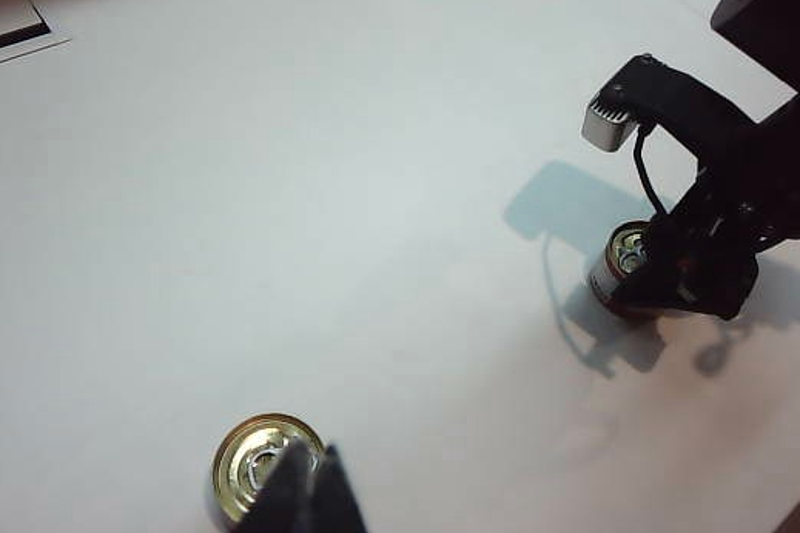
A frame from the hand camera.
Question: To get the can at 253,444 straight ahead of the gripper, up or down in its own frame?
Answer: down

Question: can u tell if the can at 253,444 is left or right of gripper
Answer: left

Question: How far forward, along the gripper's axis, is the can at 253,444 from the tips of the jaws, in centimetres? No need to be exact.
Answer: 17

